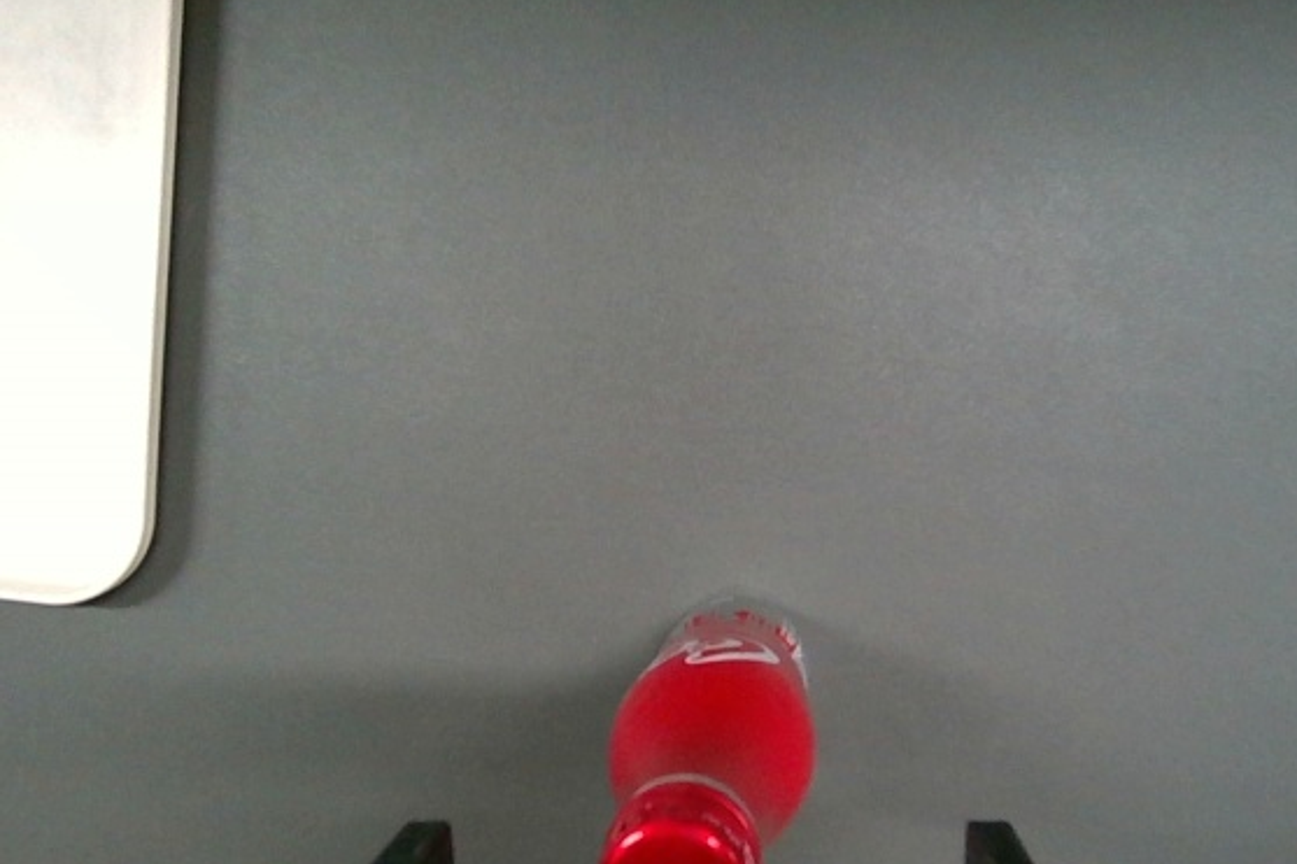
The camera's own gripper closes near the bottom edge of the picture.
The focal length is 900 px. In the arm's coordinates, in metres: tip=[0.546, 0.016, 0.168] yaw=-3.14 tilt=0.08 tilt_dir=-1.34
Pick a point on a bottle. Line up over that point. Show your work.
Bottle: at (736, 762)
Where the gripper would land: (701, 831)
Offset right in the image: about 0.004 m
Offset up in the image: about 0.001 m
Image right, in the arm's axes = (cos(yaw), sin(yaw)) = (cos(-3.14), sin(-3.14)) = (-1.000, -0.002)
Image up, in the arm's axes = (-sin(yaw), cos(yaw)) = (0.002, -1.000)
Move = offset right * image right + offset up * image up = 0.004 * (-1.000, -0.002) + 0.001 * (0.002, -1.000) = (-0.004, -0.001) m
New position = tip + move = (0.546, 0.016) + (-0.004, -0.001) = (0.542, 0.015) m
Distance to move = sqrt((-0.004)^2 + (-0.001)^2) = 0.004 m
Lined up before moving (within 0.02 m)? 0.004 < 0.02, so yes
